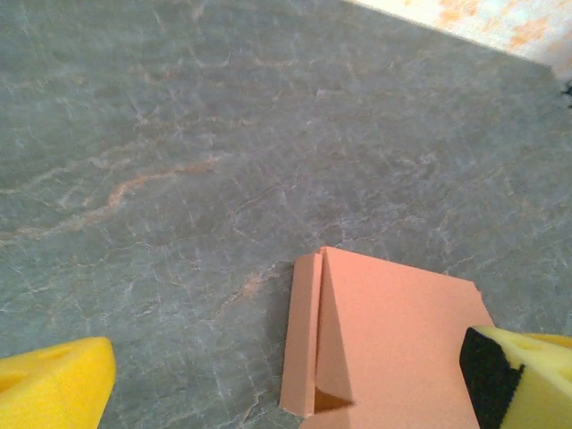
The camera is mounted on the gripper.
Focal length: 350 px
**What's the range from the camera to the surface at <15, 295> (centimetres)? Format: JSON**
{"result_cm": 20.1}

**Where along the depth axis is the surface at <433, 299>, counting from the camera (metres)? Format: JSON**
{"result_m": 0.252}

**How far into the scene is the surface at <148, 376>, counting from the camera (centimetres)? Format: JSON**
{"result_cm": 21.3}

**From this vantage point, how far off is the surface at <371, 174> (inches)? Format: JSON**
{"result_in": 13.5}

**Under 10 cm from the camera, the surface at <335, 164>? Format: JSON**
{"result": false}

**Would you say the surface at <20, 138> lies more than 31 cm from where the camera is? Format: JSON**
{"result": false}

